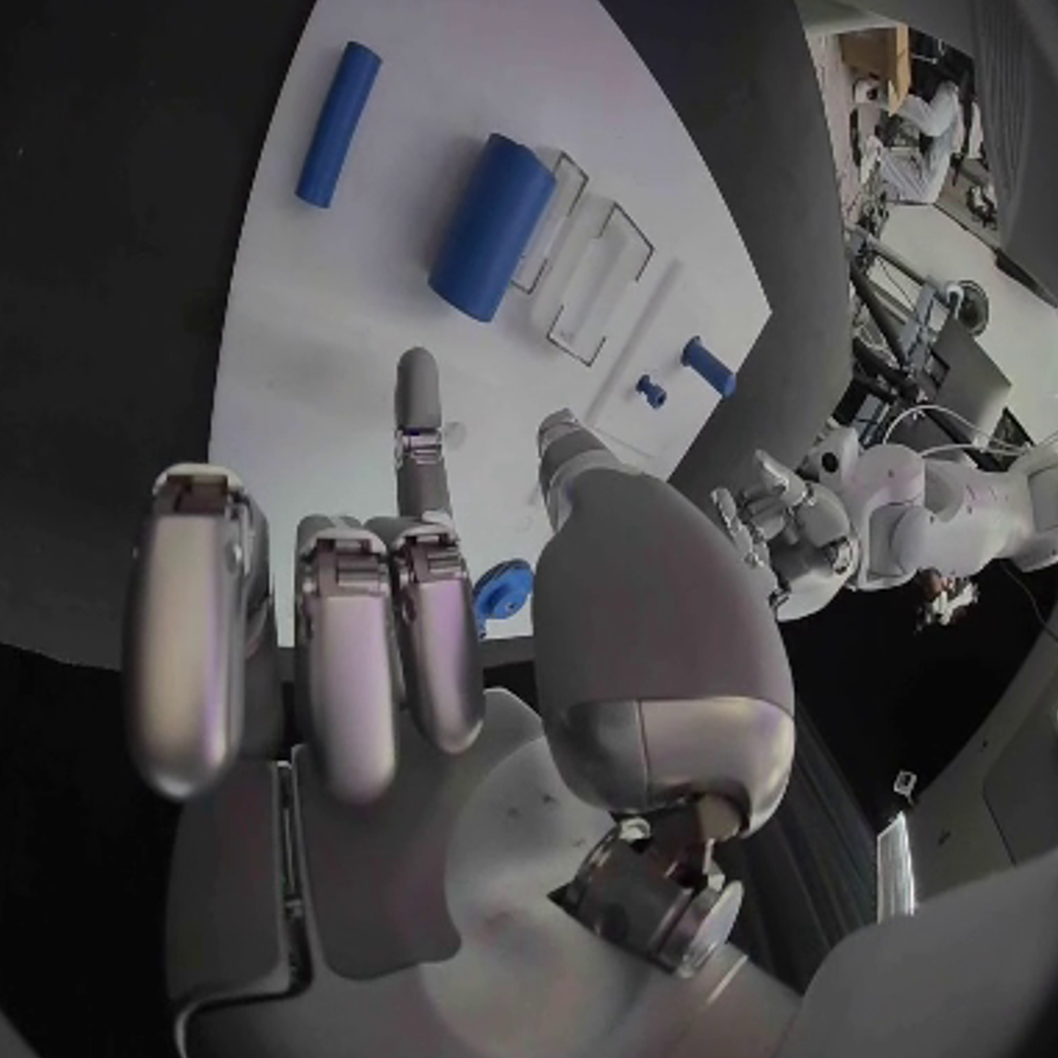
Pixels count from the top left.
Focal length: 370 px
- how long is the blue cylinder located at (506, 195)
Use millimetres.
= 57
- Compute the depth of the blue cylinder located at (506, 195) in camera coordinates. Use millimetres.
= 127
